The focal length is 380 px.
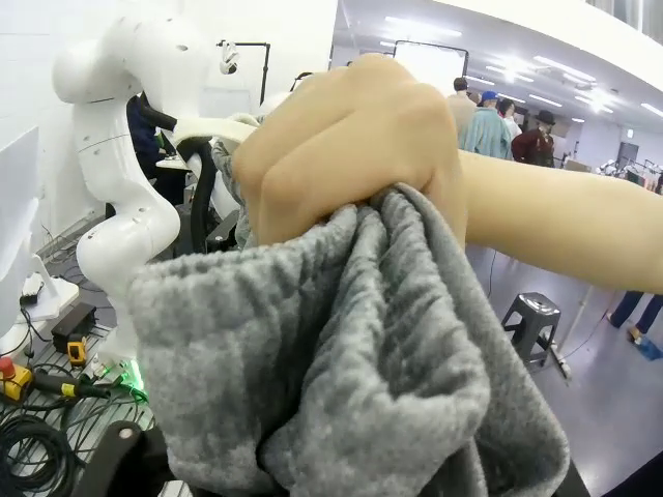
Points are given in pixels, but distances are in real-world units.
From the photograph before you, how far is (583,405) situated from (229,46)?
10.245 ft

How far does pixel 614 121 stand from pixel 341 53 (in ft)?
17.89

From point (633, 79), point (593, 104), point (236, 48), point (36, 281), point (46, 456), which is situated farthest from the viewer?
point (593, 104)

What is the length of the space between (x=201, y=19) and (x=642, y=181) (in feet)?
16.86

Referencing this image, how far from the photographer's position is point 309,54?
3.51 metres

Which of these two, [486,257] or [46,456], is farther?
[486,257]

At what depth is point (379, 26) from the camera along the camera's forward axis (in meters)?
4.64

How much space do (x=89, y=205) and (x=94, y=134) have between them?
3181 mm

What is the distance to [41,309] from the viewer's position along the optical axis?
790 mm

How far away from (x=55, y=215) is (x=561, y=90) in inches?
273.92

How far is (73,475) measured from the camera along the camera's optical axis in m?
0.48

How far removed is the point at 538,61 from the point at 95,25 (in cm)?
528.8

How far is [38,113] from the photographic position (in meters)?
2.05

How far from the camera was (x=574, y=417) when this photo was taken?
163.8 cm

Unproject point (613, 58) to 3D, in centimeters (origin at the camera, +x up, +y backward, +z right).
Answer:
(217.0, -283.9, 307.0)

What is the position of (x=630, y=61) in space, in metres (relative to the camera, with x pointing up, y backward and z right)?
(2.181, -2.795, 3.319)

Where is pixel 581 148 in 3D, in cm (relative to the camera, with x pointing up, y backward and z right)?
(187.6, -530.9, 430.1)

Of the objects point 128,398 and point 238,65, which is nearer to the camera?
point 128,398

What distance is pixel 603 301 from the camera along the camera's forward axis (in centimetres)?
294.5

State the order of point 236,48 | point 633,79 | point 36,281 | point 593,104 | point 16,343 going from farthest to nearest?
point 593,104, point 633,79, point 236,48, point 36,281, point 16,343

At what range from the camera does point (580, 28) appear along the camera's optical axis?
2.77 m

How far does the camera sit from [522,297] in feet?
6.71
